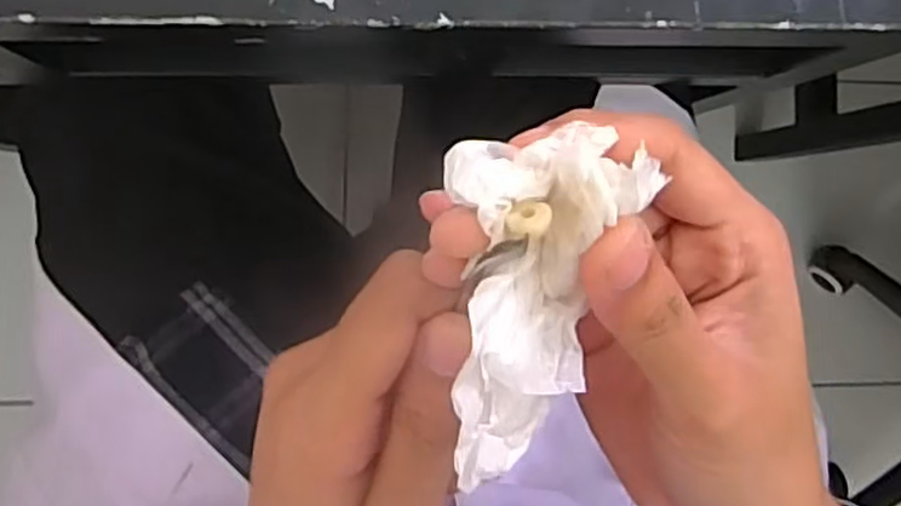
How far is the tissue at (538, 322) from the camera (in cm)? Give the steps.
Edges: (466, 139), (478, 486)
Actual span ~ 7.1 cm
Span in pixels = sqrt((478 - 466)**2 + (486 - 139)**2) = 347 px
Focal length ~ 800 px
Distance from the camera = focal length * actual span / span in pixels = 800 * 7.1 / 347 = 16.4 cm
